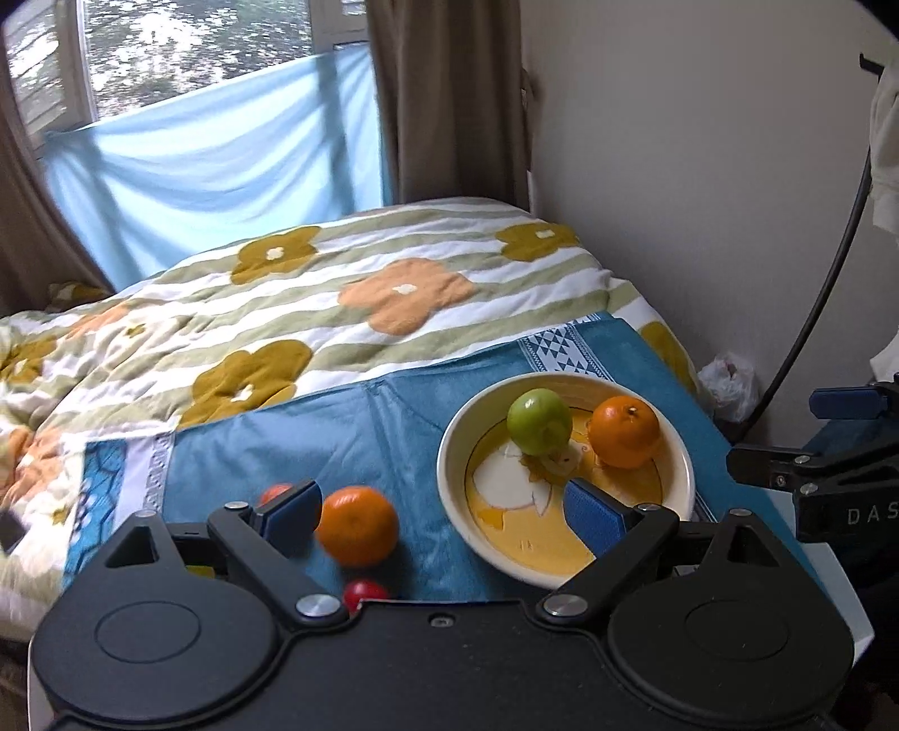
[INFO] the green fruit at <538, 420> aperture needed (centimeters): 5.1
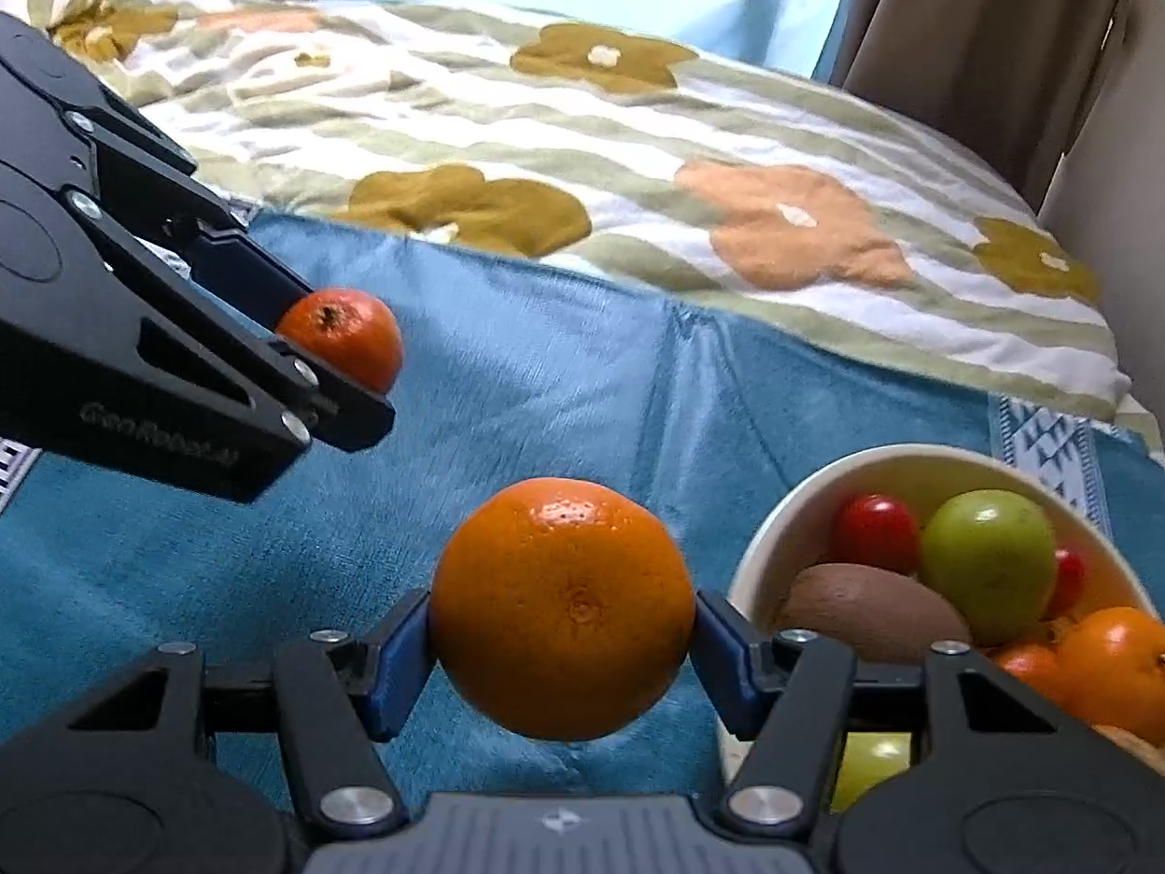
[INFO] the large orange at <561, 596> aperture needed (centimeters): 4.8
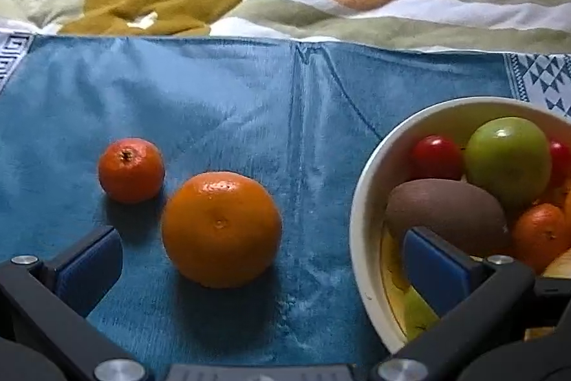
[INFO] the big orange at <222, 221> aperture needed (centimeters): 5.8
